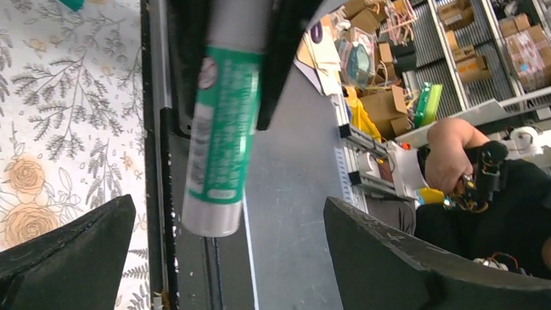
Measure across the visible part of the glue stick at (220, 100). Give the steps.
True span ~ 1.9 cm
Edge pixels: (197, 97), (258, 105)
Span in pixels = sqrt((258 - 197)**2 + (105 - 97)**2) = 62 px
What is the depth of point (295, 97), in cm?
69.4
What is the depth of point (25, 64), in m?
0.306
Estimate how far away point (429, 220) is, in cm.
108.5
